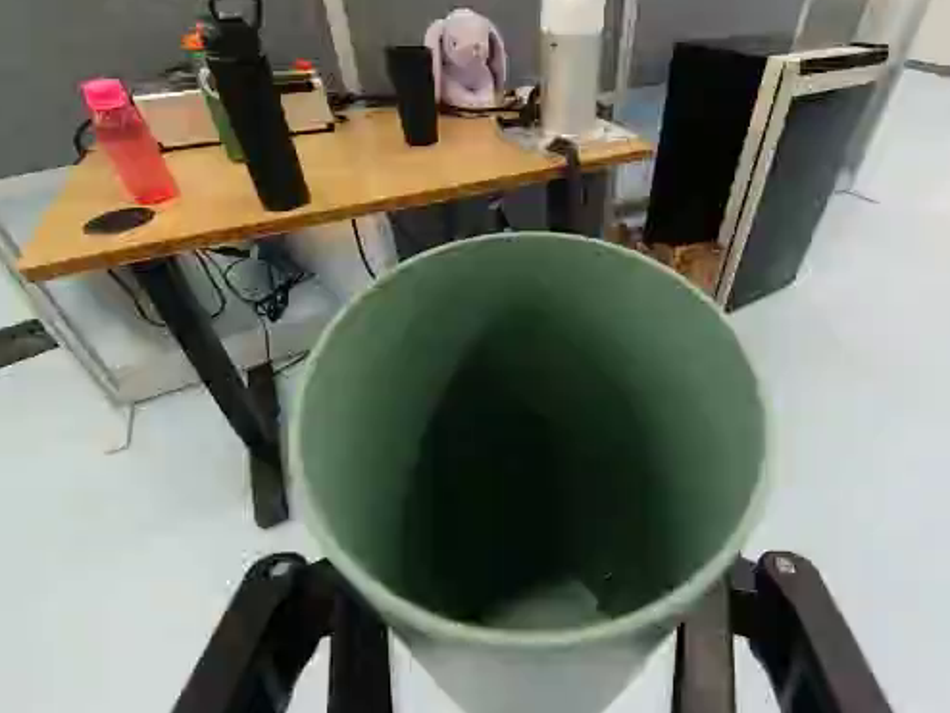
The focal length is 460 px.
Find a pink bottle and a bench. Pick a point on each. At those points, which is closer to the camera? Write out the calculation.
Pink bottle: at (135, 152), depth ≈ 66.3 cm
Bench: at (354, 181), depth ≈ 79.6 cm
Compare the depths: 66.3 < 79.6
Closer: pink bottle
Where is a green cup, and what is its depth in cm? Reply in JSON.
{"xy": [531, 450], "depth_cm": 16.1}
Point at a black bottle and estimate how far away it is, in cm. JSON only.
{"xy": [252, 116], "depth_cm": 60.8}
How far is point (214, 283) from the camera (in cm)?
128.7
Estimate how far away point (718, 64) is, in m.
1.306
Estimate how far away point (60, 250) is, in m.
0.610
